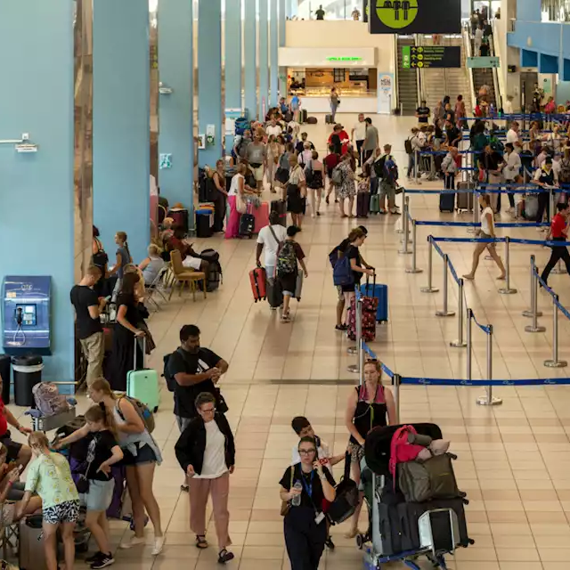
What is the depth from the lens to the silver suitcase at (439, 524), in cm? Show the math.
Edges: (440, 508), (440, 551)
Real size across the line of sight ≈ 29.4 cm
Apparent size = 551 - 508 = 43 px
Focal length ≈ 1410 px
Distance = focal length × real size / apparent size = 1410 × 29.4 / 43 = 964.0 cm
